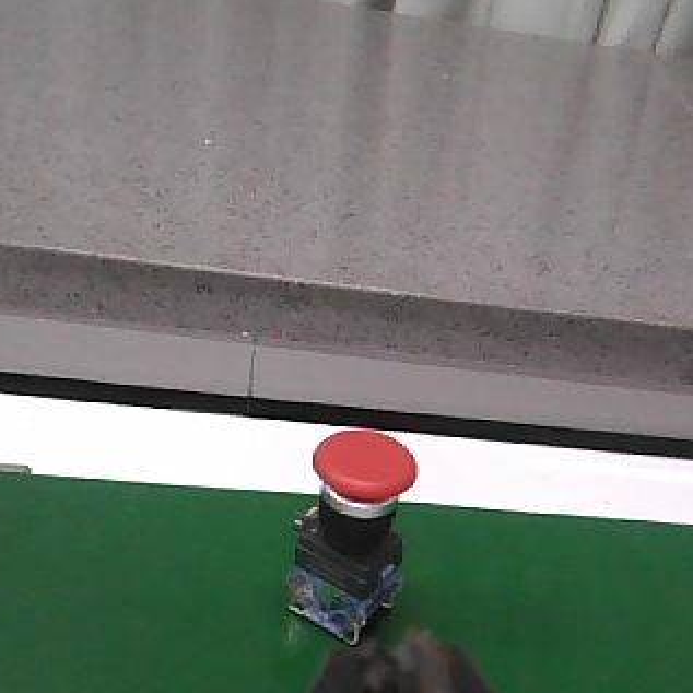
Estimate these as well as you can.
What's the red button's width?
0.036 m.

